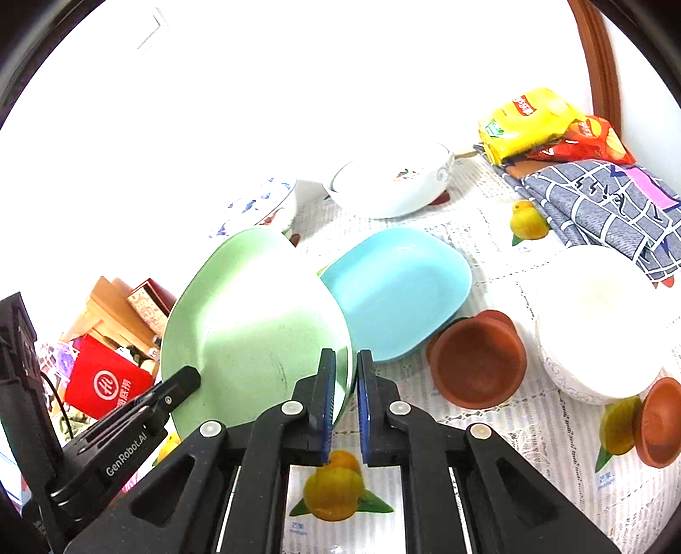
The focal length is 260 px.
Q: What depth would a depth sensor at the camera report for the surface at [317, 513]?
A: 15.4 cm
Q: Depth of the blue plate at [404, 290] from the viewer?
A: 26.0 cm
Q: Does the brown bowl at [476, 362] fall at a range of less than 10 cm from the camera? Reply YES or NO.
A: NO
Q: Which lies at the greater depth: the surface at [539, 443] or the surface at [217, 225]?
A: the surface at [217, 225]
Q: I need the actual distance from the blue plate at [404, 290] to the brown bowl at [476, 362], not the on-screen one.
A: 10.8 cm
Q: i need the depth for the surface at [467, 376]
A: 17.4 cm
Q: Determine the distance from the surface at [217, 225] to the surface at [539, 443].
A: 53.1 cm
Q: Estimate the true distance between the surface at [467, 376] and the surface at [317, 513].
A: 16.2 cm
